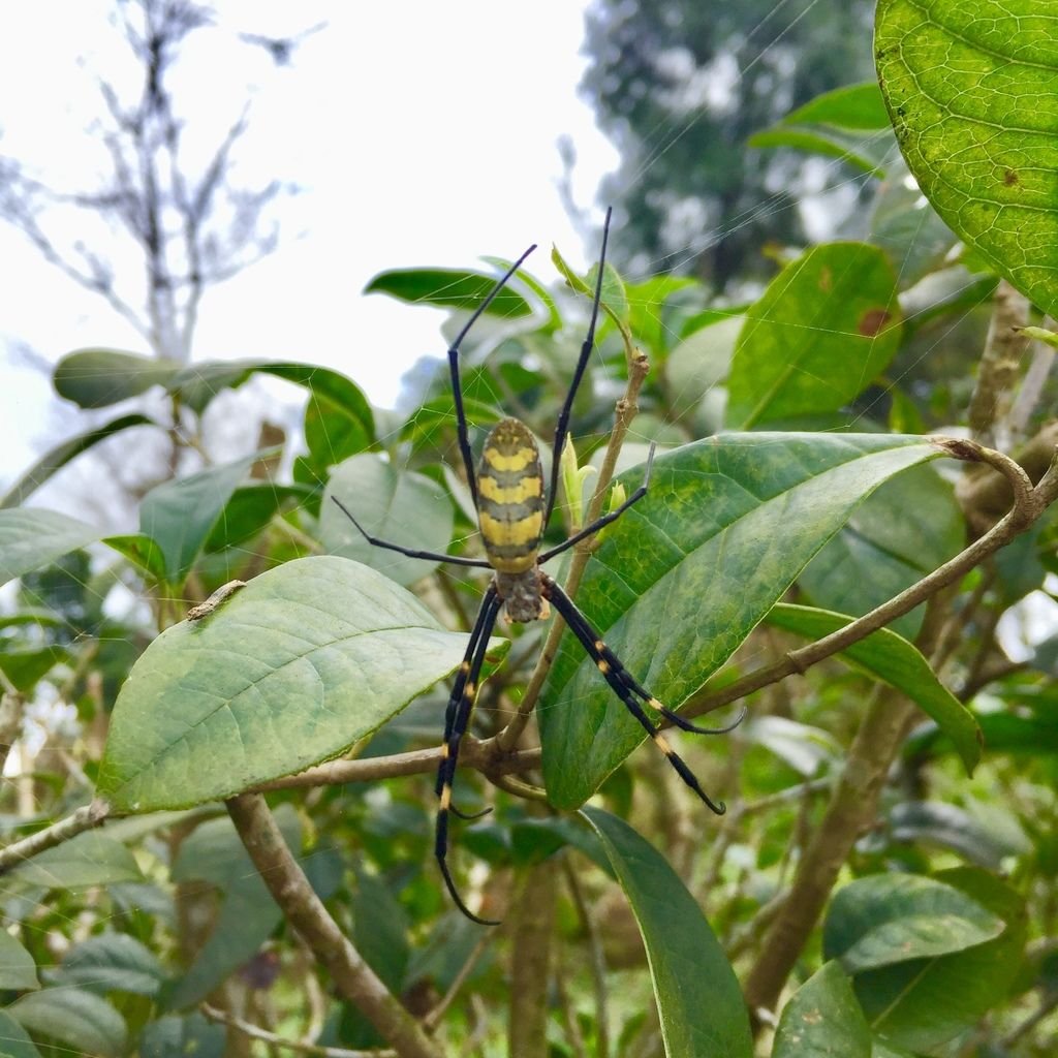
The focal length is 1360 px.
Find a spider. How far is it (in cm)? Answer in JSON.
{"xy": [527, 574], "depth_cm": 19.8}
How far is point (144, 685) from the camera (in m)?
0.130
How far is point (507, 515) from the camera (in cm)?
18.7
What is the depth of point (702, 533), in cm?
14.7
